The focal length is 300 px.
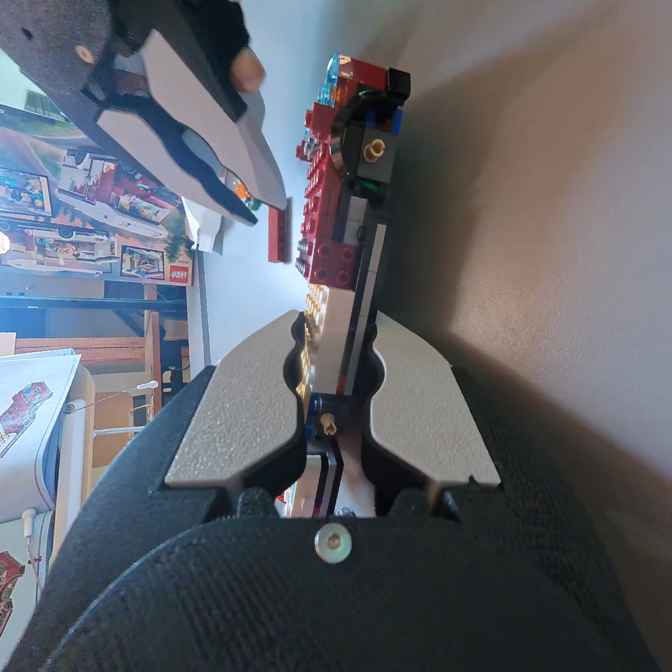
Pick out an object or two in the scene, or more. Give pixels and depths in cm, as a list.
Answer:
- plate (279, 235): 23.1 cm
- printed set box (83, 216): 46.8 cm
- open booklet (13, 423): 33.6 cm

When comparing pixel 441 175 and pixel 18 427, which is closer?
pixel 441 175

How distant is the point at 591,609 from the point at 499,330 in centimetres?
7.1

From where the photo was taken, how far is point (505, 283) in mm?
99

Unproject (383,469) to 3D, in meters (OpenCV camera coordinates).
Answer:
(0.011, 0.031, 0.071)

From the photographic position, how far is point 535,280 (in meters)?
0.09

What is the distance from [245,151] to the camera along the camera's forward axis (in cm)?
16.0

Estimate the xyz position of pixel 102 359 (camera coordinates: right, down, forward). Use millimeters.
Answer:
(-1747, 174, 2279)

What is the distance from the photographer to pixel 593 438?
8.0 cm

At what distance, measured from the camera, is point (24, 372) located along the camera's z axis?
37.1 centimetres

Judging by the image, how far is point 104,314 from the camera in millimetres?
2979

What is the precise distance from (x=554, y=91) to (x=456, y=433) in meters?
0.10

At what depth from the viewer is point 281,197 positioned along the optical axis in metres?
0.19

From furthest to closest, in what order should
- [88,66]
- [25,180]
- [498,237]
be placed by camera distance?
[25,180], [88,66], [498,237]

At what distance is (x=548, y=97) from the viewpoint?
88mm

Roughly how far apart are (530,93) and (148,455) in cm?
14.4

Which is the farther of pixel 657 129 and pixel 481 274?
pixel 481 274

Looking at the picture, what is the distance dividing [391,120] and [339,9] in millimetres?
132
